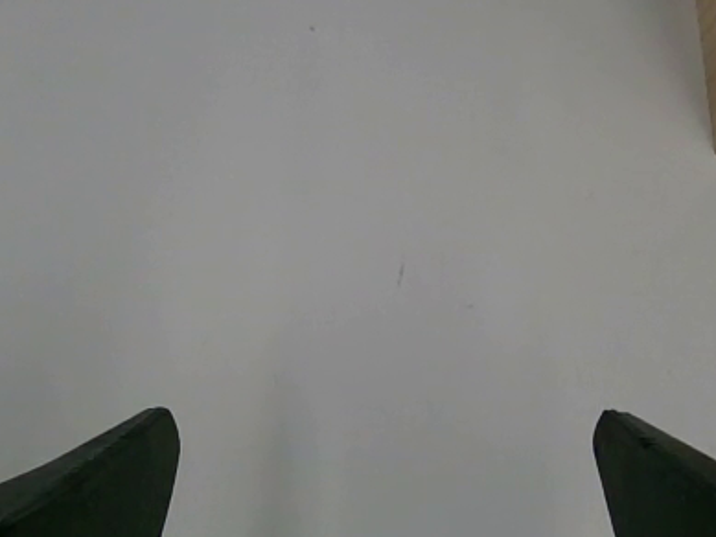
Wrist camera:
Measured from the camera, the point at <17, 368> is 38.8 cm away.
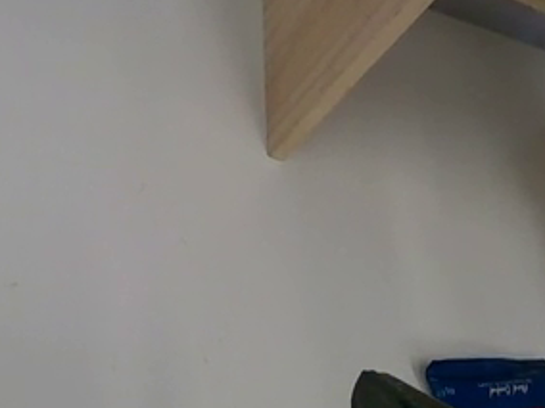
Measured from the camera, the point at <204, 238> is 53.9 cm away.
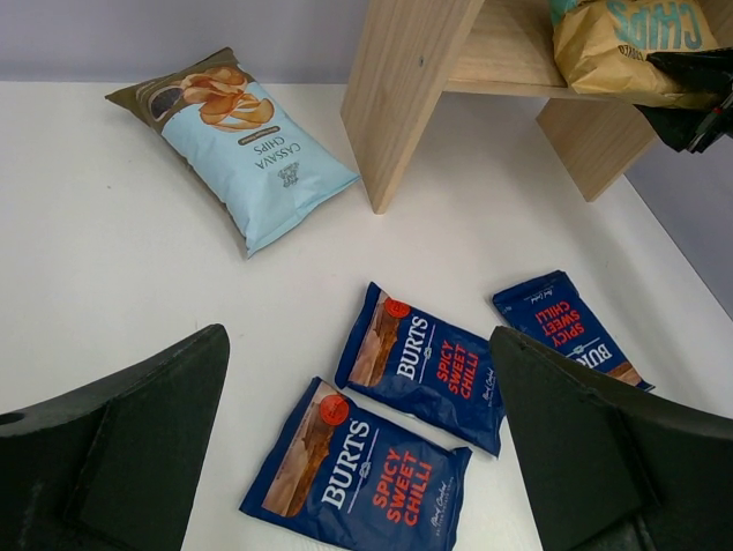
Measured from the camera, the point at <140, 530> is 9.0 cm away.
